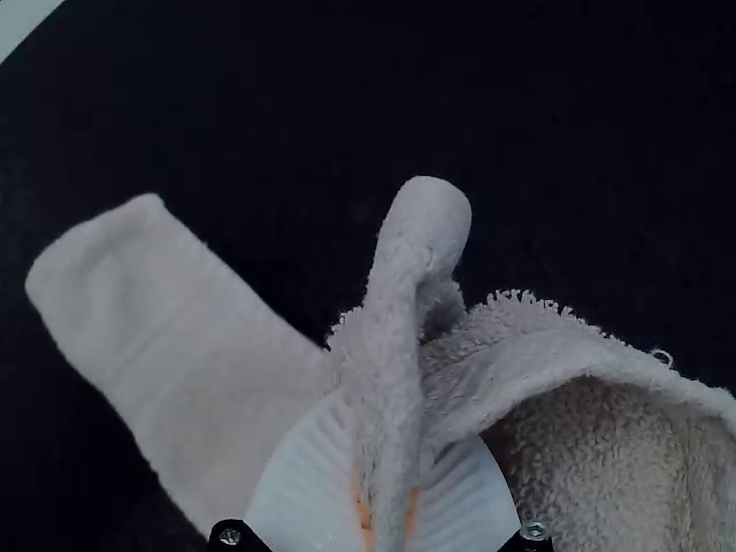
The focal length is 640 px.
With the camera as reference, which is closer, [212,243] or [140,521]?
[140,521]

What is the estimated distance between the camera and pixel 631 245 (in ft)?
0.885

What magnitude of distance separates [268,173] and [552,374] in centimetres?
23.1

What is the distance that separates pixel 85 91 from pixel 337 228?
0.239 metres

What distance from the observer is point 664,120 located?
29.5cm

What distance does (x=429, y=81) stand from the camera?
330 millimetres

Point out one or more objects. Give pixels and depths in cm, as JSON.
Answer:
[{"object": "towel", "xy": [196, 355], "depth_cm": 26.5}]

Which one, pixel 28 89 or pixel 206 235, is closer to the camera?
pixel 206 235

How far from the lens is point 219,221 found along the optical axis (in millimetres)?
315

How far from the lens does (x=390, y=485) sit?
0.107 meters

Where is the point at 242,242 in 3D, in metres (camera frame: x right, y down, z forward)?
(-0.066, -0.022, 0.307)

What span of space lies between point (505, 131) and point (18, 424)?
302 mm

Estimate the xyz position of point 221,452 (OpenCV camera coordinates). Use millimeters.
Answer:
(-63, 67, 245)

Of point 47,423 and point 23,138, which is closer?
point 47,423

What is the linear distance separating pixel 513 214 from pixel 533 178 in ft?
0.074

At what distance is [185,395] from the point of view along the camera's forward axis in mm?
257

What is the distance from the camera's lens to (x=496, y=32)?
338 millimetres

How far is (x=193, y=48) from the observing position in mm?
381
